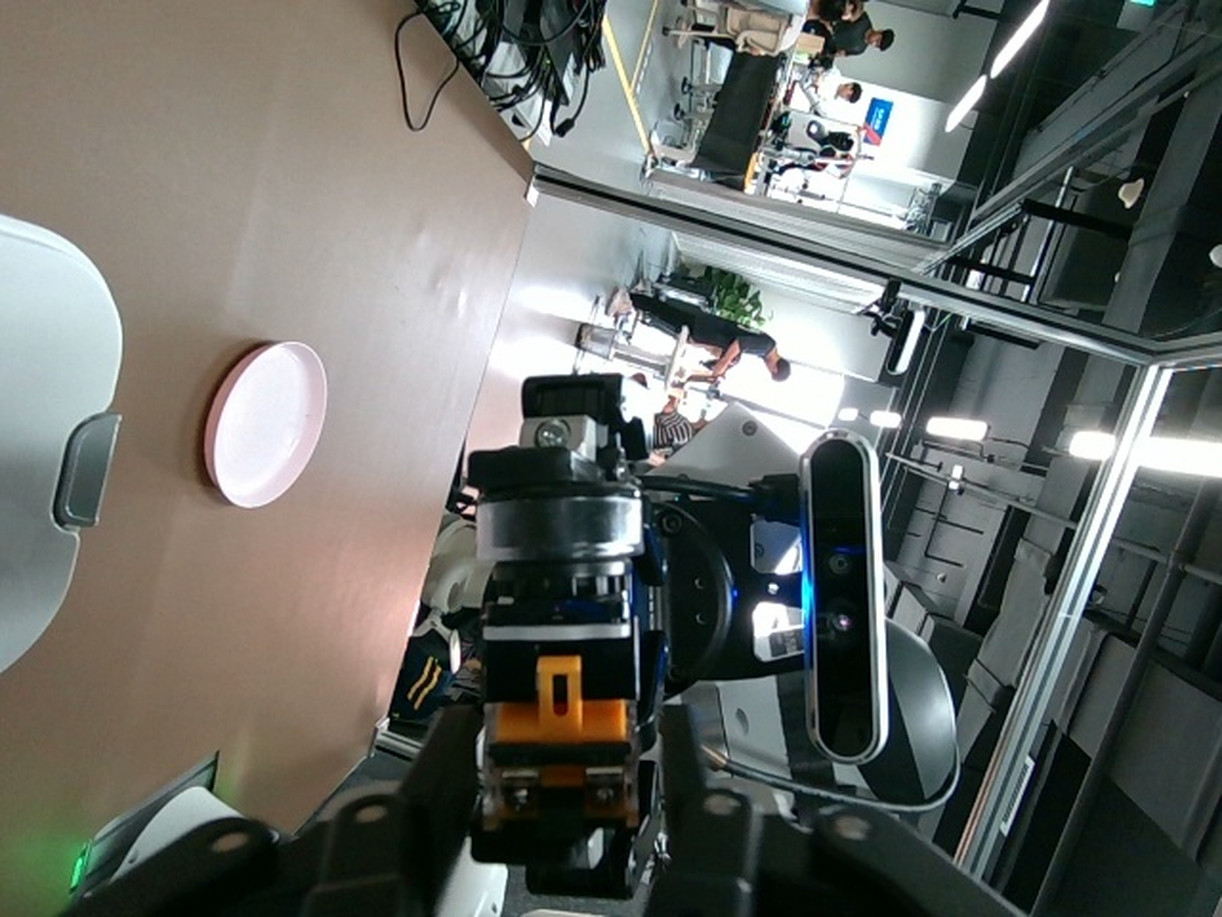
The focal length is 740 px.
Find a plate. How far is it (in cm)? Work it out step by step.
Location: (270, 405)
Edge pixels: (227, 498), (304, 344)
Size in the image = sqrt((304 - 227)^2 + (498 - 344)^2) = 172 px
Real size: about 18.4 cm
Distance from the camera = focal length * real size / size in the image = 740 * 18.4 / 172 = 79.2 cm
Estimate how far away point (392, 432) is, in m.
1.146
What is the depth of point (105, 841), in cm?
75.9
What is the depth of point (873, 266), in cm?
130.3
